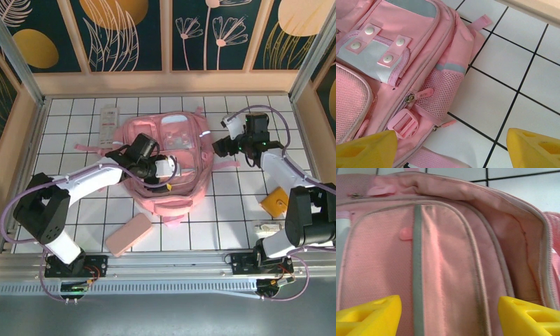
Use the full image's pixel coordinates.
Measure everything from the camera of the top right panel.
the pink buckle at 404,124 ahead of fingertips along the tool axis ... 6.8 cm
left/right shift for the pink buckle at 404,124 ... Left 5.8 cm
